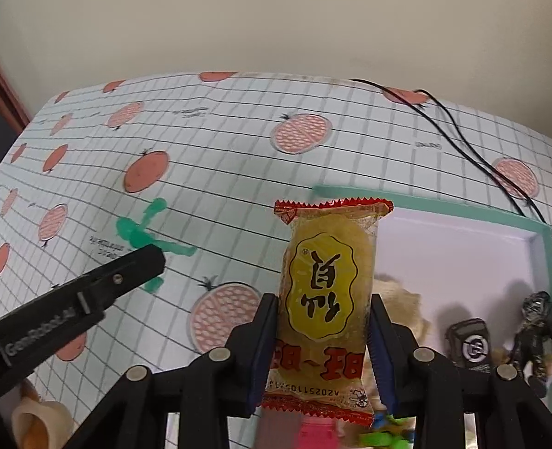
Which object, the point at (230,282) or the green-blue toy seen at (387,439), has more distance to the camera?
Answer: point at (230,282)
